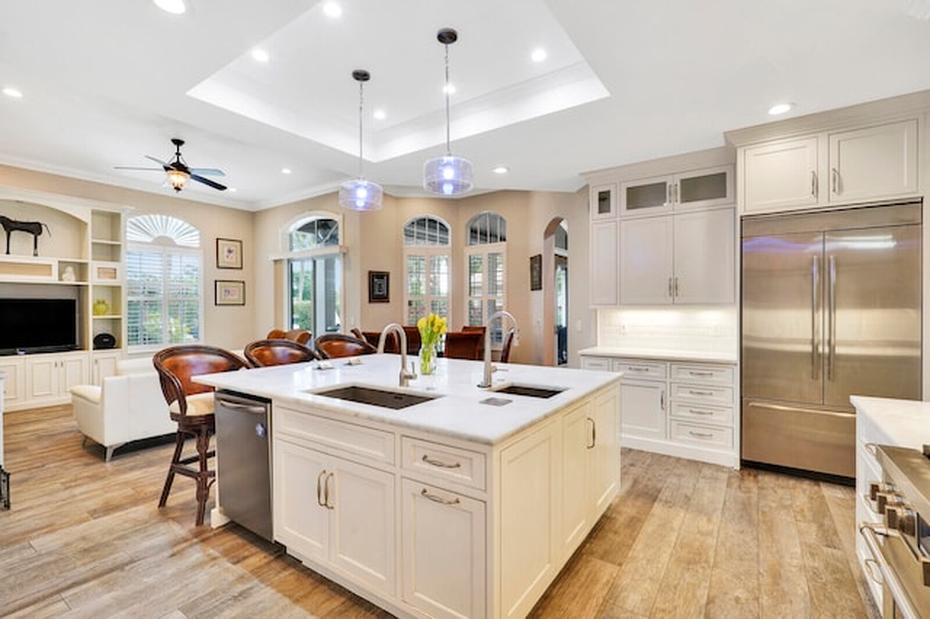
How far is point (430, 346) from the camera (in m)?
2.674
